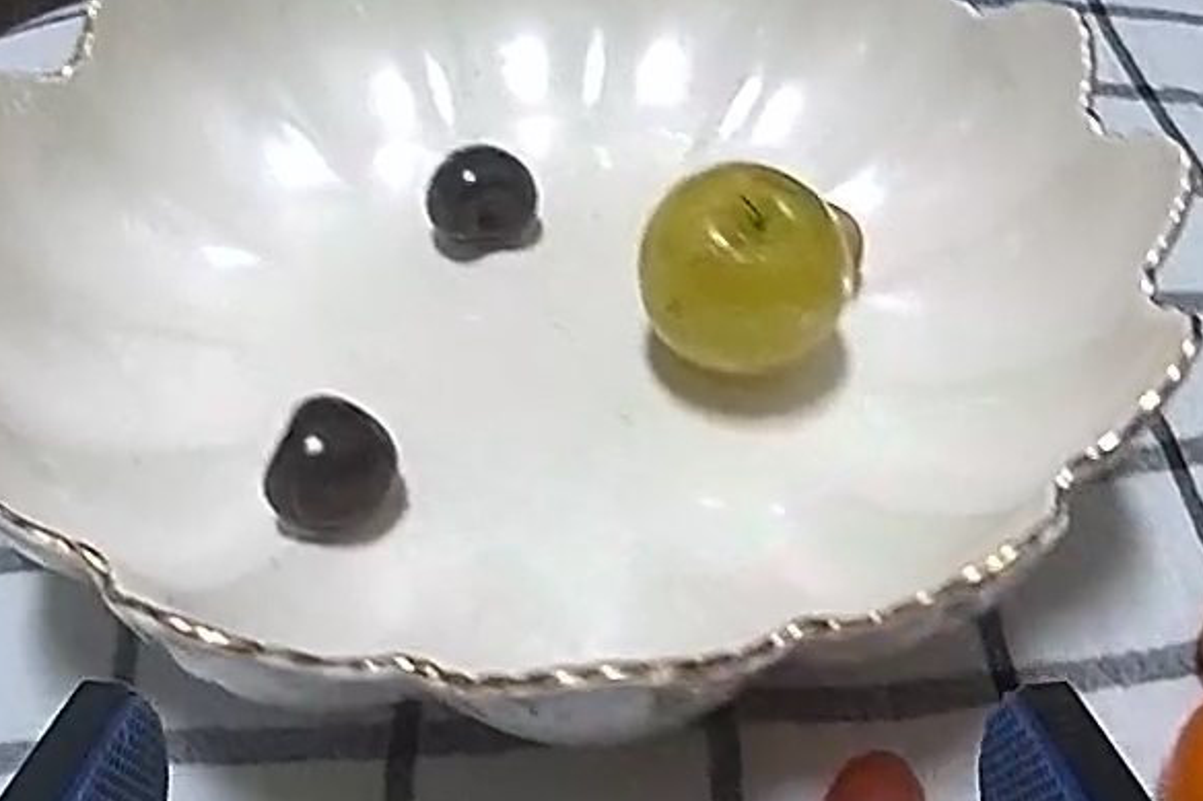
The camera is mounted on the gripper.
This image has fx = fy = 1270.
Which is longer in reality, the dark cherry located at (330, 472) or the green grape?
The green grape
which direction does the white scalloped bowl located at (180, 239) need to be dragged to reach the green grape, right or left?
Right
Horizontal direction for moving the green grape to the dark cherry? (left/right)
Left
Compared to the white scalloped bowl located at (180, 239), which way vertically is the dark cherry in the image, down or up?
Down
in the photo, does the green grape have to go down or up to get to the dark cherry?
Down
